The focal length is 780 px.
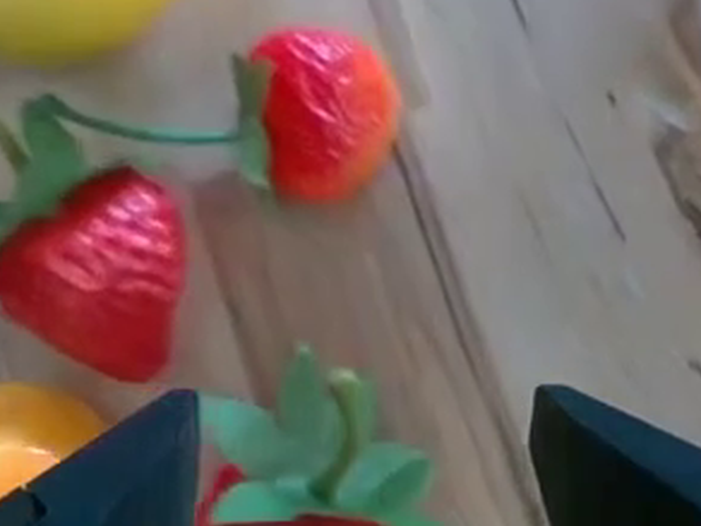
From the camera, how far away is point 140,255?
112 mm

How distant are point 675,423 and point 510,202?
0.04 meters

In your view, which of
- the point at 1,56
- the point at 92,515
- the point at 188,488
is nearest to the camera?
the point at 92,515

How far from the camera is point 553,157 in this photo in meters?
0.13

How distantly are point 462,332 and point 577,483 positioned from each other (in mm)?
42

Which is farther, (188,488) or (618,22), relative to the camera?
(618,22)

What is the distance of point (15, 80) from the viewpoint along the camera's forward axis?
137 mm

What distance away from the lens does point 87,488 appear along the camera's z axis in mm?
70

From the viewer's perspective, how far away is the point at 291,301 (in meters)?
0.13

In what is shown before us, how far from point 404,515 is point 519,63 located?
73 millimetres

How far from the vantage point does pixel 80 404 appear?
0.426 feet

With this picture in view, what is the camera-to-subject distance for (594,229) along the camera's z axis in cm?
12.8

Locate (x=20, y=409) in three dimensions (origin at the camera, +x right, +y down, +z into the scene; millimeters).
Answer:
(-51, 22, 115)

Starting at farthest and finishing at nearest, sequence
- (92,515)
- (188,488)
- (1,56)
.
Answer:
(1,56)
(188,488)
(92,515)

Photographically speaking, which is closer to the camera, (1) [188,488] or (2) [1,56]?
(1) [188,488]

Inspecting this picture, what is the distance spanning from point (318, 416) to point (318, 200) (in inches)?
1.32

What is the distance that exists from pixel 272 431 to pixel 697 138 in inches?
3.17

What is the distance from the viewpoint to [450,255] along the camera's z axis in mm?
130

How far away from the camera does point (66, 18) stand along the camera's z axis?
107 millimetres

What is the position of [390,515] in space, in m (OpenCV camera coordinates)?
(0.006, 0.037, 0.113)

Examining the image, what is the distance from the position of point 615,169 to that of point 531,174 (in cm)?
1.3

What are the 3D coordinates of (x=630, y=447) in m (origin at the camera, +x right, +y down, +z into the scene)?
(0.030, 0.020, 0.084)
